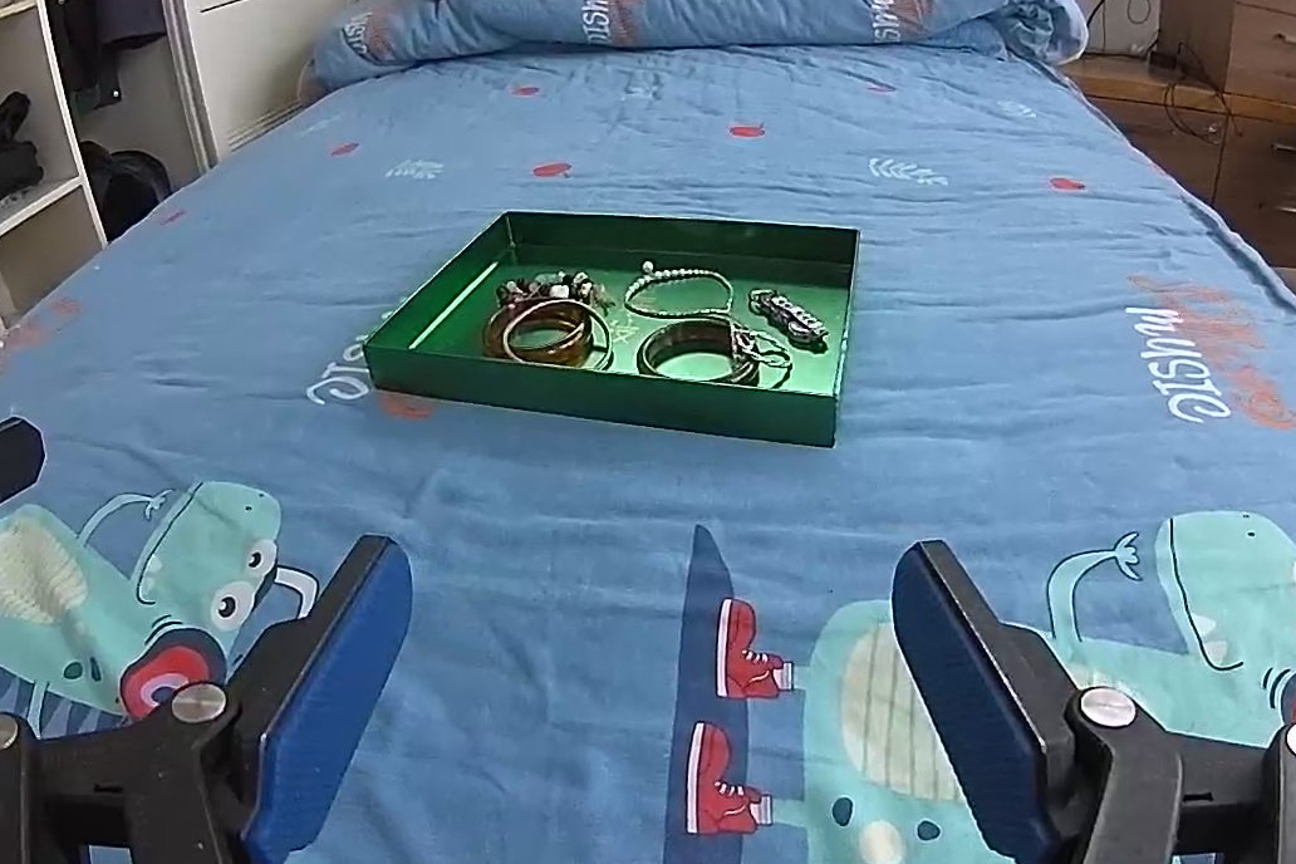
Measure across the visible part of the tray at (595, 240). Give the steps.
Actual size ≈ 30.7 cm
Edges: (420, 290), (845, 339)
Apparent size = √((845 - 420)² + (339 - 290)²) = 428 px
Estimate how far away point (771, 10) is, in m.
1.346
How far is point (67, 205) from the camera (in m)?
1.227
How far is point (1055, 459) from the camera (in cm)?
38.7
